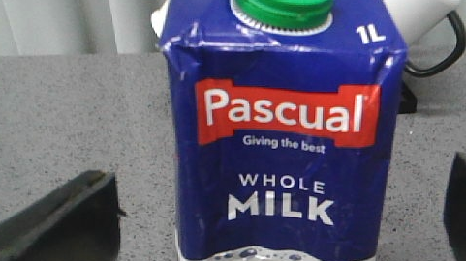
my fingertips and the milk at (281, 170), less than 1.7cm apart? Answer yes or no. No.
